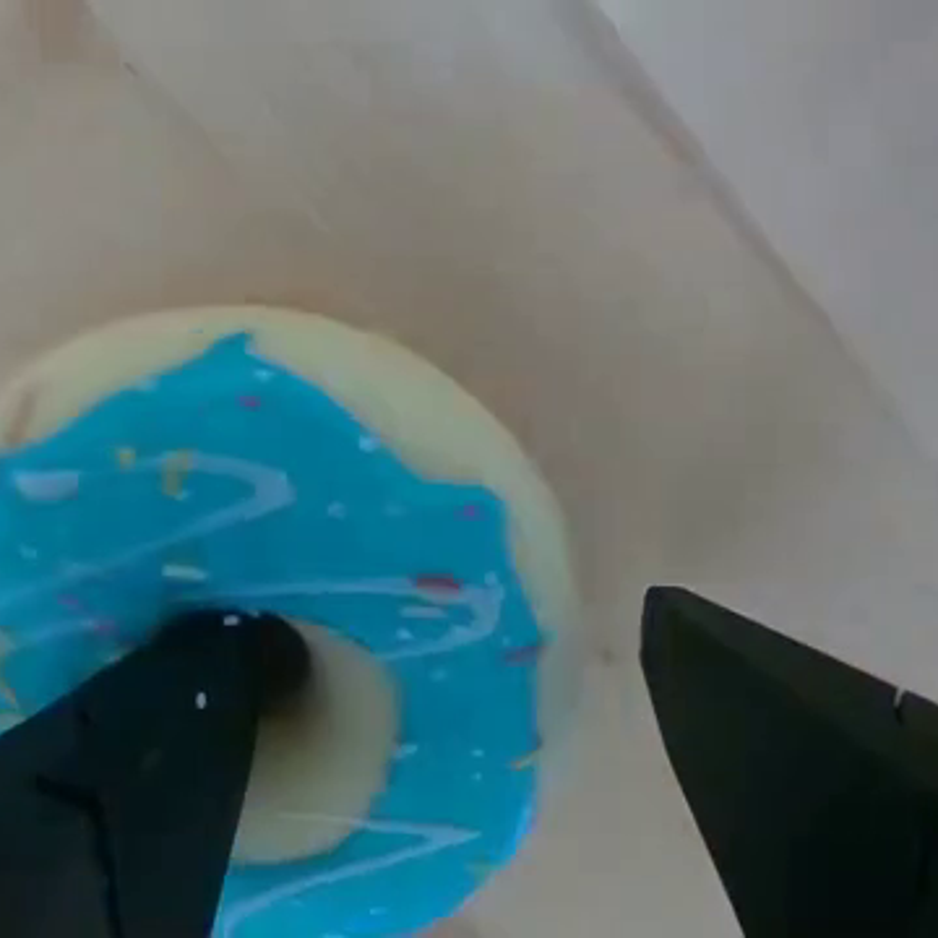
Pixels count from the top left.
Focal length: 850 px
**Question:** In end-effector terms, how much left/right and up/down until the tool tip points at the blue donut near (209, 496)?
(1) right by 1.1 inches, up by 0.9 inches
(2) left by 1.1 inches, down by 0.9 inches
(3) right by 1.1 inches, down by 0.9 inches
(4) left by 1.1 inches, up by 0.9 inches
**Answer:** 4

